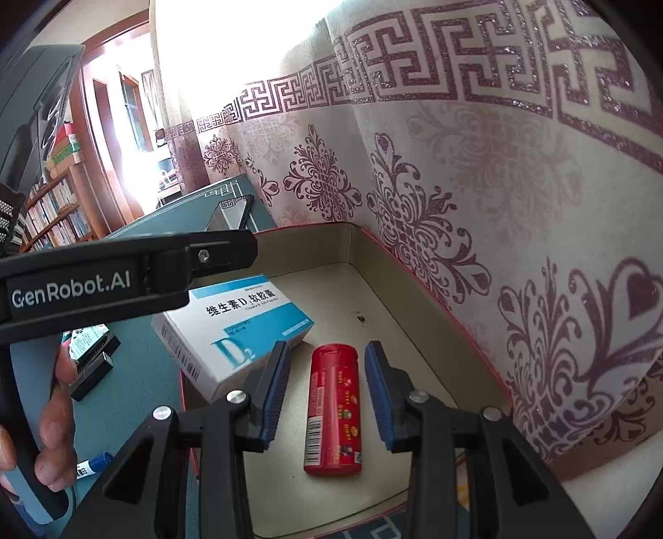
Find which of pixel 220,200 and pixel 330,265 lies farther from the camera. Reply in plain English. -> Probably pixel 220,200.
Pixel 235,221 is how far from the camera? Reply in plain English. -> Depth: 0.389 m.
Say how far pixel 235,221 is from pixel 310,480. Reply in plain English. -> 0.374 m or so.
Out of pixel 194,181 and pixel 123,175, which one is the farther away? Reply in plain English. -> Pixel 123,175 lies farther out.
